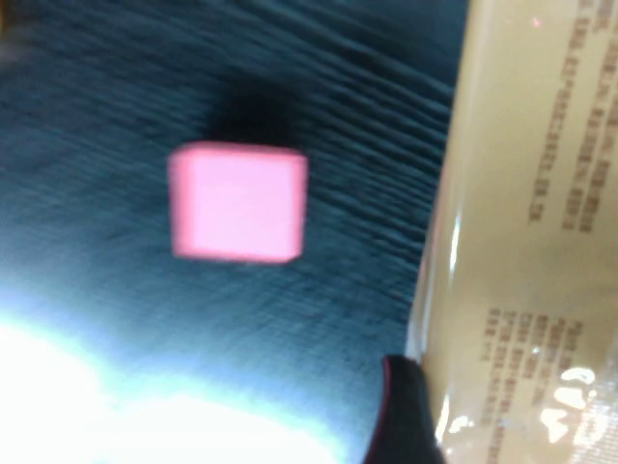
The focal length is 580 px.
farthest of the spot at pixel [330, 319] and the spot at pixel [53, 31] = The spot at pixel [330, 319].
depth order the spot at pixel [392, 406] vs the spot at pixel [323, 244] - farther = The spot at pixel [323, 244].
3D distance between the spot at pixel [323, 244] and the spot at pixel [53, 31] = 0.13 meters.
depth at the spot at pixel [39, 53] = 0.21 meters.
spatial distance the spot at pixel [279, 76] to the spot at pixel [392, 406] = 0.15 meters.
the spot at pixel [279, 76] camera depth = 0.22 meters.
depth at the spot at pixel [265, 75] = 0.22 meters.
